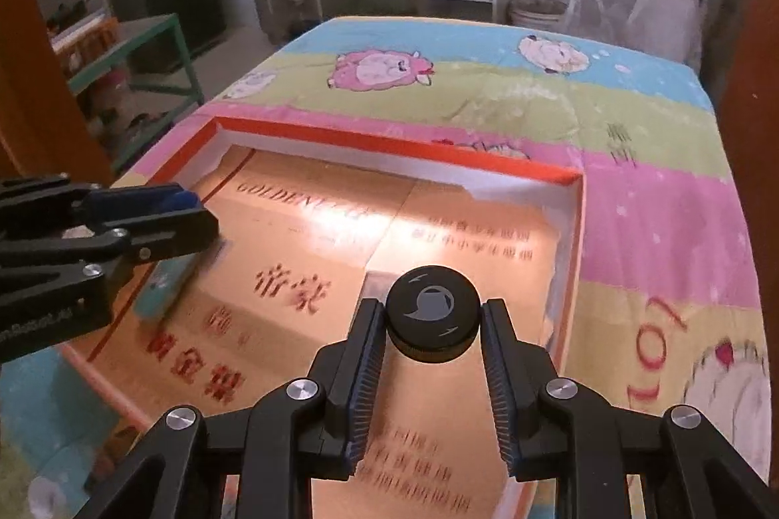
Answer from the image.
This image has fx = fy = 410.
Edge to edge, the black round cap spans 2.8 cm.
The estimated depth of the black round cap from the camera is 12.1 cm.
